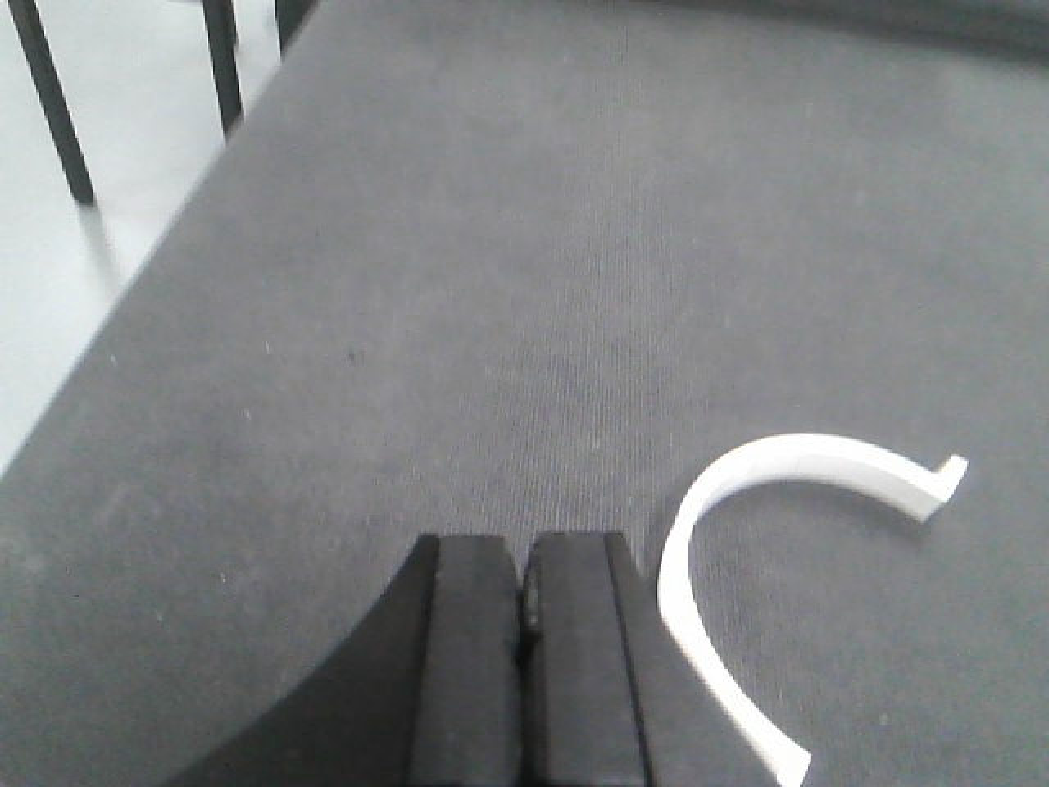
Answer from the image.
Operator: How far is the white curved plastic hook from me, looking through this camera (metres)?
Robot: 0.385 meters
